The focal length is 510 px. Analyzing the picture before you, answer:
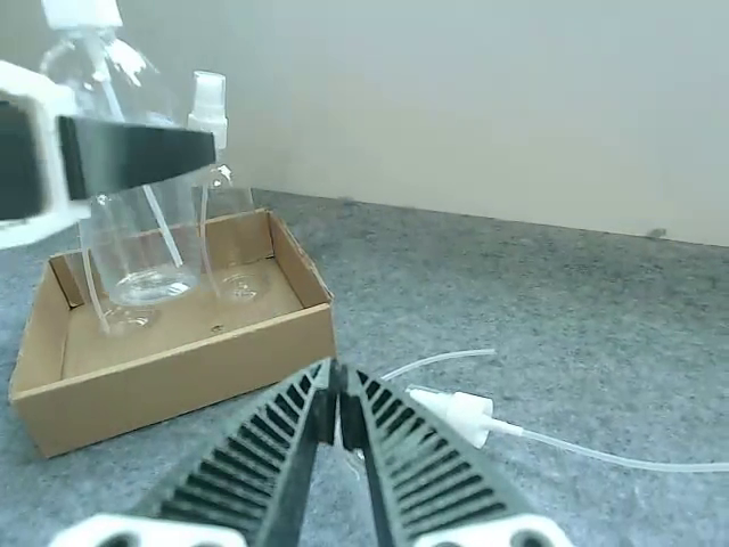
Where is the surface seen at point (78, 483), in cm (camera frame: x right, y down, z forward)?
(-13.8, 9.6, 23.6)

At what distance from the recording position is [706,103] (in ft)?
1.14

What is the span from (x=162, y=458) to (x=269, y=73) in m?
0.35

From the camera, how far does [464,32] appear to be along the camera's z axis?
0.39 meters

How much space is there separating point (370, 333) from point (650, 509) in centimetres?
17.1

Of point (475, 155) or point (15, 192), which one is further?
point (475, 155)

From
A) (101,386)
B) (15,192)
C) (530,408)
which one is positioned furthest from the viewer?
(530,408)

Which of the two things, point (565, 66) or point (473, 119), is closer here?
point (565, 66)

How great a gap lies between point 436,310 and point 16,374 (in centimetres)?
23.1

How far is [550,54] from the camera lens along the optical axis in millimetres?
373

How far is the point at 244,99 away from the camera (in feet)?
1.64

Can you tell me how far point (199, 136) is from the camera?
0.599 ft

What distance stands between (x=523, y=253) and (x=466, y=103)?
13.0cm

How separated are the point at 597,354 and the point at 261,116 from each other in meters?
0.37

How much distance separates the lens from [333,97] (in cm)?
46.0

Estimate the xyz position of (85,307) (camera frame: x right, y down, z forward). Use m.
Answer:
(-0.202, 0.023, 0.357)

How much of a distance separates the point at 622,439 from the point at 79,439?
25.8cm

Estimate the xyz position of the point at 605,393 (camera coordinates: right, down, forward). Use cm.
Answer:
(11.8, 6.2, 26.6)

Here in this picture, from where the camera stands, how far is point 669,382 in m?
0.27

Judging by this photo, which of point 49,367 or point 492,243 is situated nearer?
point 49,367

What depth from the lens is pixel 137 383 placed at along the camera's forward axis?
243mm

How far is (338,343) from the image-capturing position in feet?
1.03

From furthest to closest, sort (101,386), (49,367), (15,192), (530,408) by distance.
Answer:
(49,367)
(530,408)
(101,386)
(15,192)
